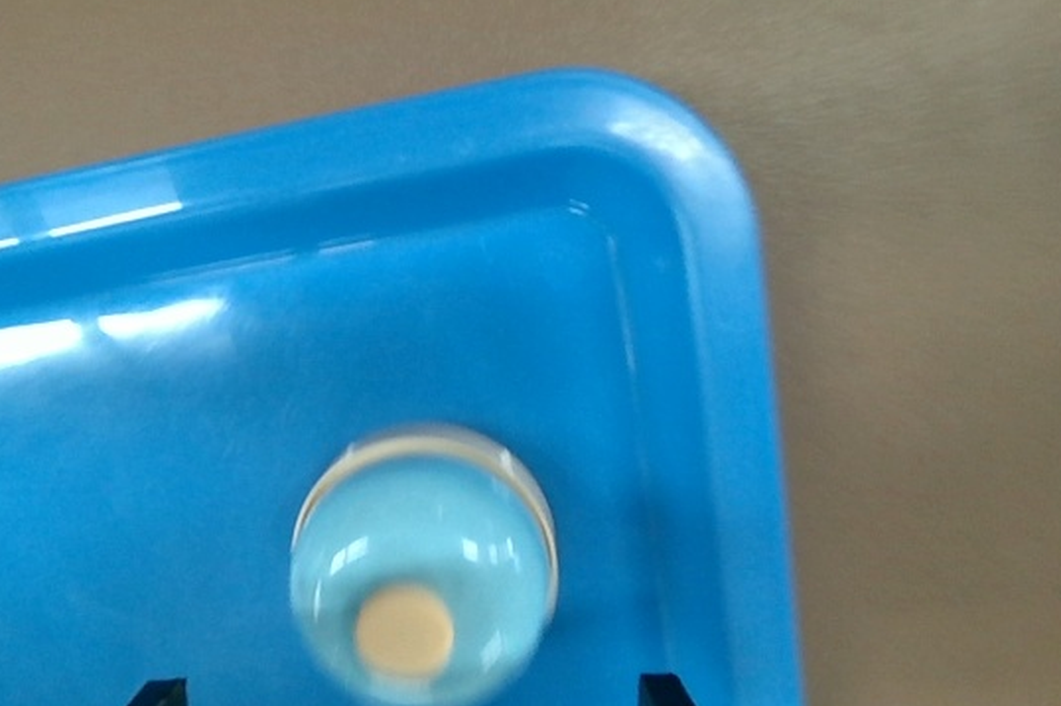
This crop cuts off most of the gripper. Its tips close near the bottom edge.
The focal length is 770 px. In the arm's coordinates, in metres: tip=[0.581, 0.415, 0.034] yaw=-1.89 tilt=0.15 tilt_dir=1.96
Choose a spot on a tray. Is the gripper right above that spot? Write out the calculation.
Tray: pixel (107, 369)
Spot straight below the gripper: (413, 691)
Offset right in the image ≈ -0.083 m
Offset up in the image ≈ 0.064 m
Image right, in the arm's axes = (cos(yaw), sin(yaw)) = (cos(-1.89), sin(-1.89)) = (-0.314, -0.949)
Image up, in the arm's axes = (-sin(yaw), cos(yaw)) = (0.949, -0.314)
Move = offset right · image right + offset up · image up = -0.083 · (-0.314, -0.949) + 0.064 · (0.949, -0.314) = (0.087, 0.059) m
Goal = tip + move = (0.581, 0.415) + (0.087, 0.059) = (0.668, 0.474) m
Length of the move = √(0.087² + 0.059²) = 0.105 m
Lined up (within 0.02 m)? 0.105 ≥ 0.02, so no
